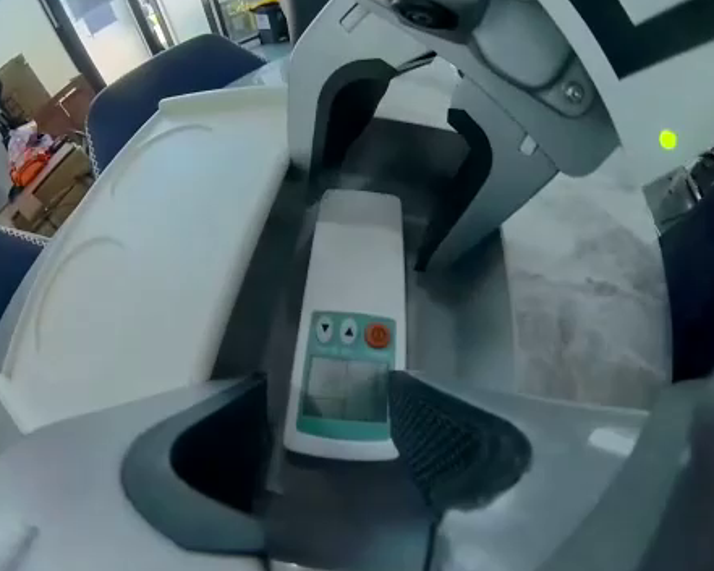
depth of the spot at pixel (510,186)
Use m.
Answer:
0.106 meters.
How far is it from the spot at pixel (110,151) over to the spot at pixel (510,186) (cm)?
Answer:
46.1 centimeters.
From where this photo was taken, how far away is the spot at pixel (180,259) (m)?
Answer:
0.089 meters.
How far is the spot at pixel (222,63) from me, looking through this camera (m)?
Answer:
0.269 meters.
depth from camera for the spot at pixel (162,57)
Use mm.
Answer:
204 millimeters.
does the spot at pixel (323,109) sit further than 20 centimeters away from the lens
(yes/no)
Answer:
No.
